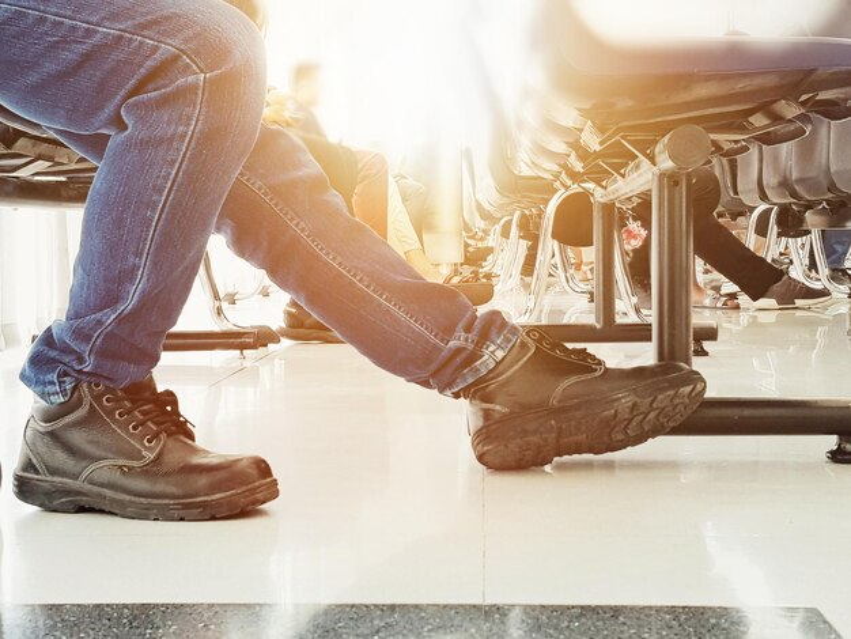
### Can you tell if the metal bar seen at (617, 332) is more than 6.5 m away from the camera? (Y/N)
N

### The black leather boot seen at (132, 460) — depth? Measure in meters. Just the number.
1.60

### At what distance from the camera does the boot sole seen at (137, 506) appear? Measure in meters. Just the number.
1.57

### Depth of the dark sneaker in background seen at (791, 295) minus depth of pixel (787, 8)? Measure in meters. Just the number.
2.80

### So how far is the dark sneaker in background seen at (791, 295) from the black leather boot seen at (132, 460)? Measure in meters. Just the number.
3.62

### What's the camera depth reading for pixel (55, 346)? Measure in meters. Just the number.
1.61

### Depth reading at pixel (503, 431)? Measure in meters. Just the number.
1.73

